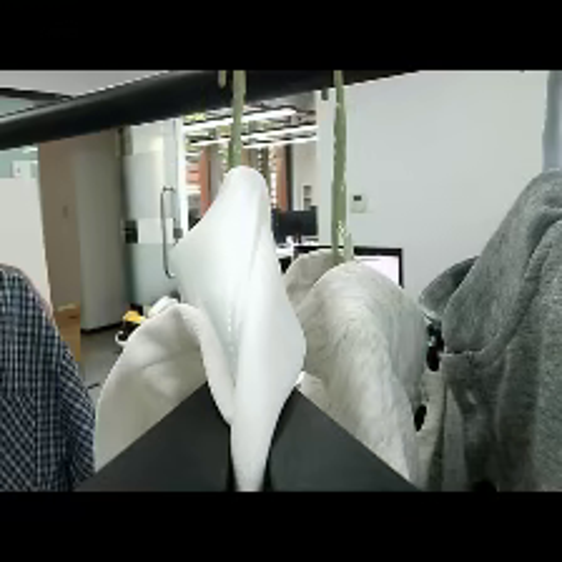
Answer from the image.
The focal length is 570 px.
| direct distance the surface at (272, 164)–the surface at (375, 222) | 113 centimetres |
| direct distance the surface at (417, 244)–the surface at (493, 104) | 81 centimetres |
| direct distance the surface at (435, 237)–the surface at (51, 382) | 275 centimetres |
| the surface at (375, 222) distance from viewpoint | 328 centimetres |
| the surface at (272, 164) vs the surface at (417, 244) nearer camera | the surface at (417, 244) |
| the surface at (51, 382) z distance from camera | 84 centimetres |
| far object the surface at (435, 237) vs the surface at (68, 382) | the surface at (435, 237) |
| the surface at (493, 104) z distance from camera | 302 centimetres |
